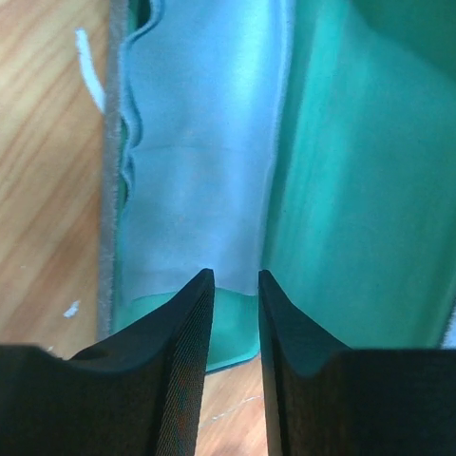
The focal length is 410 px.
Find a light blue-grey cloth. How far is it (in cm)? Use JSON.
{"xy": [204, 57], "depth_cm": 12.5}
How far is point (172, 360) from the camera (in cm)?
7.7
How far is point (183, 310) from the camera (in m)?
0.10
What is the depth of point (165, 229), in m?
0.14
